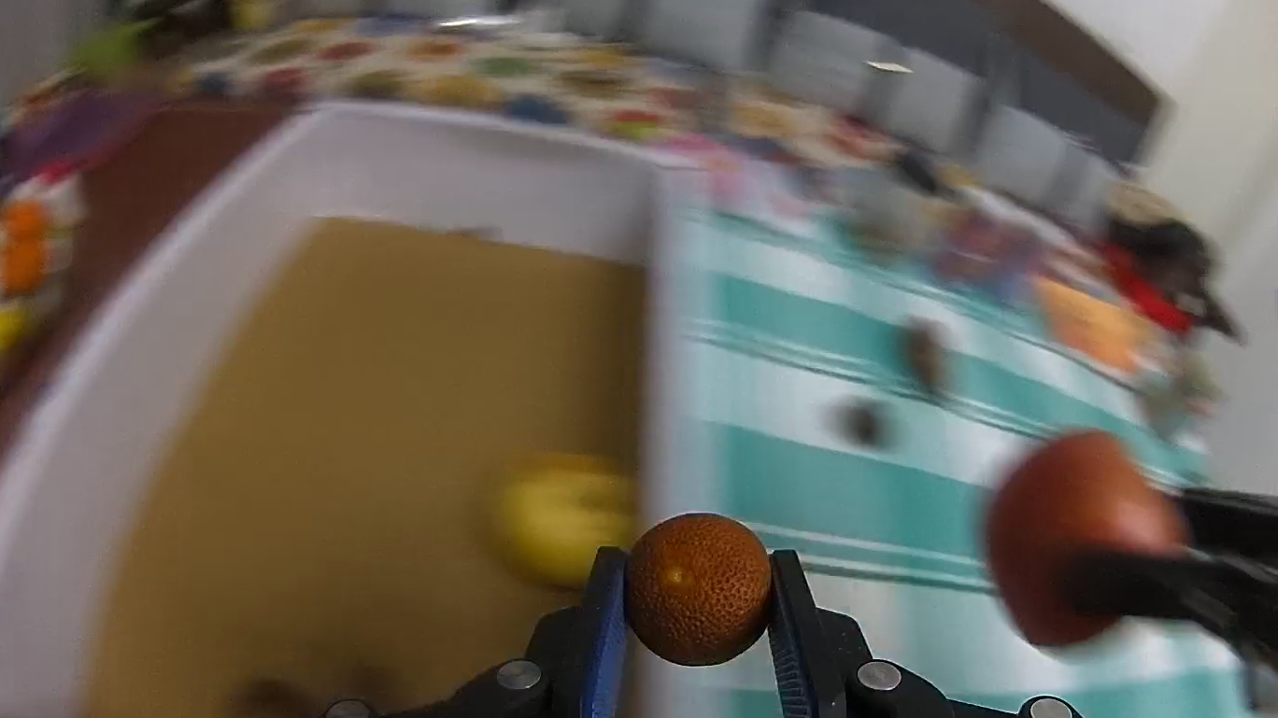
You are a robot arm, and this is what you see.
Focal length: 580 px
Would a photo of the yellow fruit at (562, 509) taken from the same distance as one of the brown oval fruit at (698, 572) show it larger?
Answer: yes
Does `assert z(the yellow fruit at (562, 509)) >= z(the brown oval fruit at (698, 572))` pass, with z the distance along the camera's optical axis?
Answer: yes
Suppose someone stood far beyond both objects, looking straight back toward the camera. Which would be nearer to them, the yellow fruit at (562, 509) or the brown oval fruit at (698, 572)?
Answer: the yellow fruit
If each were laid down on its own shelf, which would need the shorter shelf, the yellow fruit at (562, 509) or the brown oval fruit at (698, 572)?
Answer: the brown oval fruit
